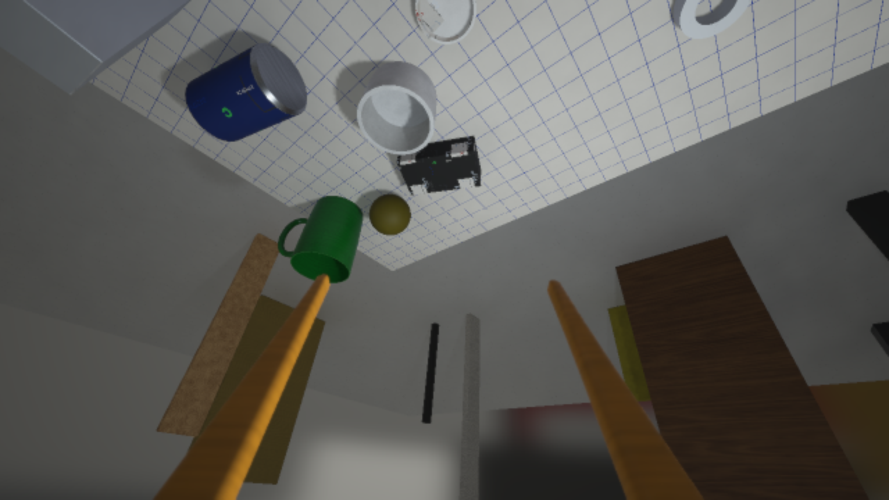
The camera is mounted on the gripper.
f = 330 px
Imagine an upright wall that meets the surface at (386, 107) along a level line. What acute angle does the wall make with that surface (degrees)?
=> roughly 89°
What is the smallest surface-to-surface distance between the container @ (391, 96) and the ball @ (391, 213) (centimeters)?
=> roughly 10.8 cm
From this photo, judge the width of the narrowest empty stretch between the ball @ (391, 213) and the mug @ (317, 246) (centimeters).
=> roughly 3.1 cm
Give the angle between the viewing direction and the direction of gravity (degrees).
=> roughly 54°
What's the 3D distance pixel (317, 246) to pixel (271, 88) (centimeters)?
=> roughly 22.0 cm
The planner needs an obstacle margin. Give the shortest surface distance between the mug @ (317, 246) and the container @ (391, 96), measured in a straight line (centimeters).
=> roughly 17.0 cm
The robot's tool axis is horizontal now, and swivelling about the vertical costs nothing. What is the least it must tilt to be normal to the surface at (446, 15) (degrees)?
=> roughly 90°
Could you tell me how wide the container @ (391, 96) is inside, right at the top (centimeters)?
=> roughly 7.8 cm
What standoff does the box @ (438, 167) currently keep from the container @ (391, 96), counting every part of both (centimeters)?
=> roughly 2.7 cm
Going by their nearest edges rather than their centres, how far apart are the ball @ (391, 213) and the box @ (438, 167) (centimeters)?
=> roughly 2.6 cm
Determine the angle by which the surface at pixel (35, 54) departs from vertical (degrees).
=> roughly 90°
